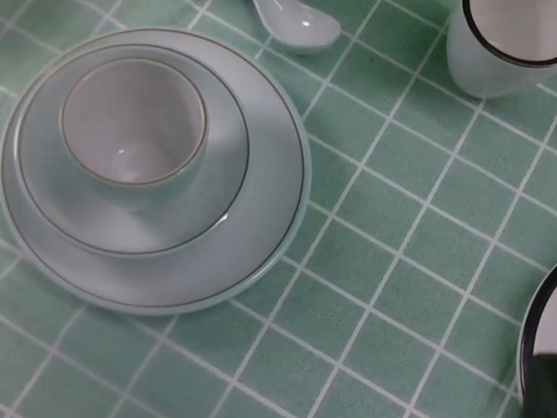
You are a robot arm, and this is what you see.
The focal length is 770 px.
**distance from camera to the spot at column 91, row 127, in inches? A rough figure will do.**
16 inches

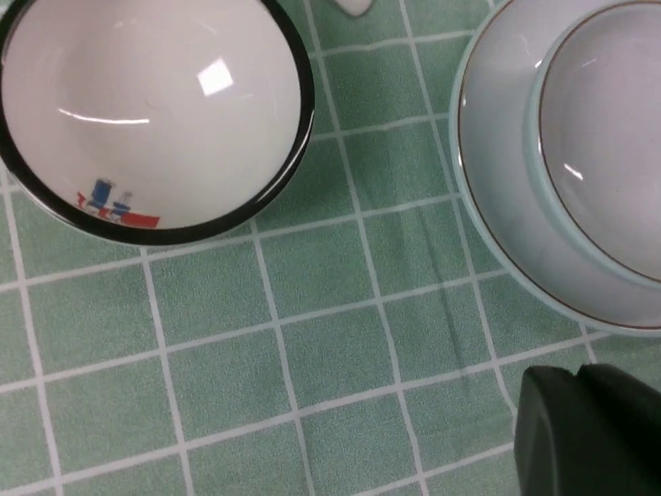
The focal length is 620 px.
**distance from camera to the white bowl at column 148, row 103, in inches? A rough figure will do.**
10 inches

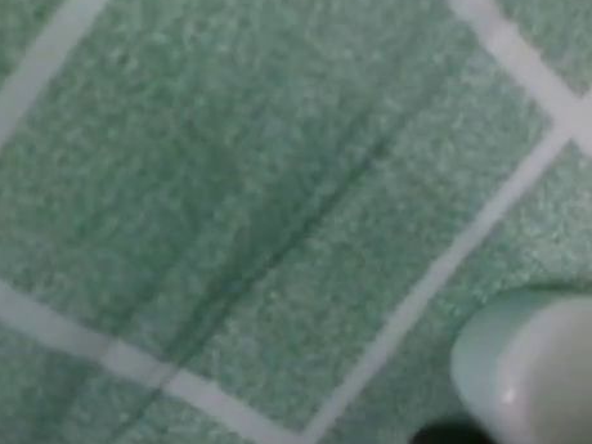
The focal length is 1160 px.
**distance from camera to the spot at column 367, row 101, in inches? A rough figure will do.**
4 inches

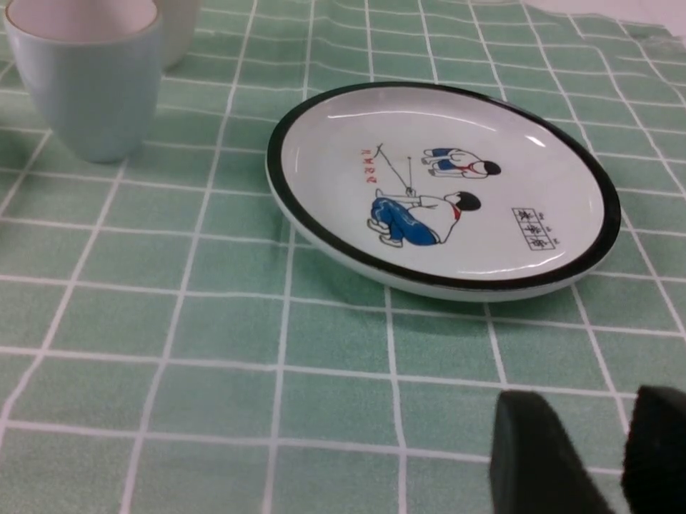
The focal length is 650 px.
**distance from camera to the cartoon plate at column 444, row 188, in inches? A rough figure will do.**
14 inches

